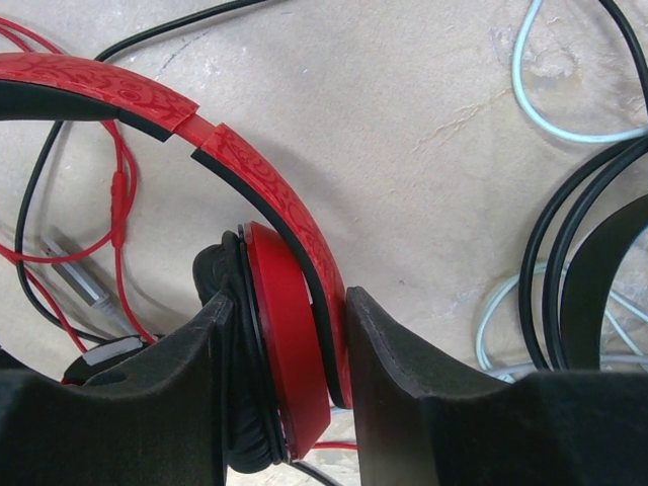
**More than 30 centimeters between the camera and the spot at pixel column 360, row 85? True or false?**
false

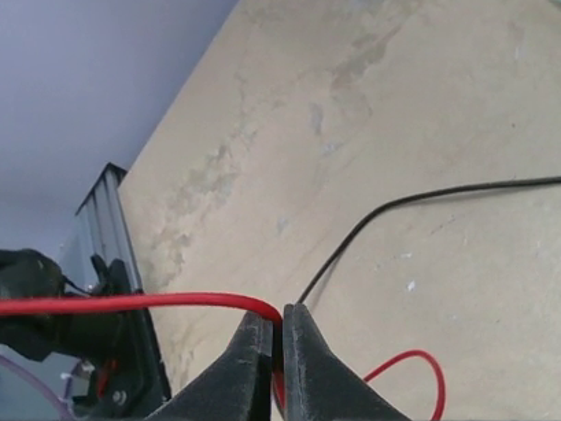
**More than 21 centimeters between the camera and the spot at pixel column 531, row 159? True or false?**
true

